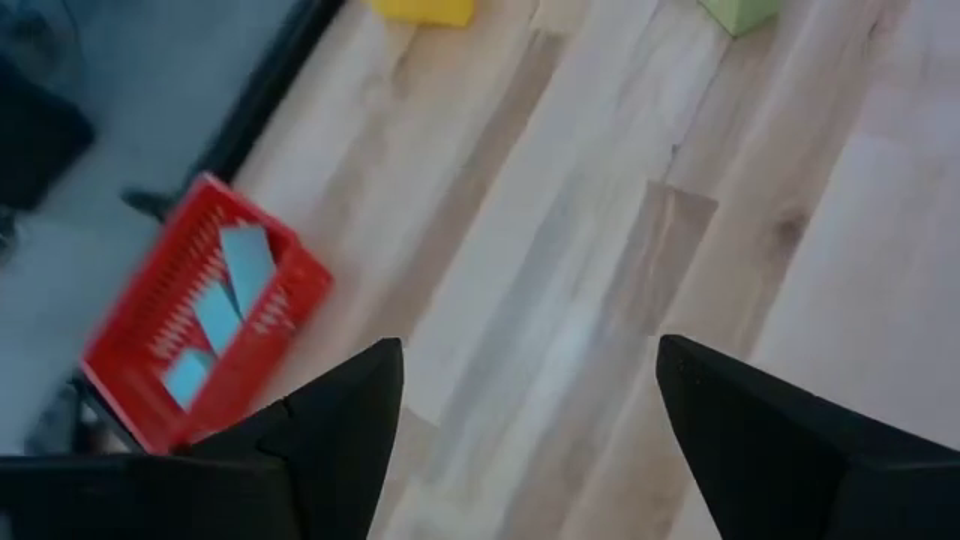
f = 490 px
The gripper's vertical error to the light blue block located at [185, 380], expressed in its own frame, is 12.2 cm down.
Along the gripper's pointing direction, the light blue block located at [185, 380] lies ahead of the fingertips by 18.4 cm.
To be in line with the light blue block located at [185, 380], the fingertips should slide 21.3 cm to the left.
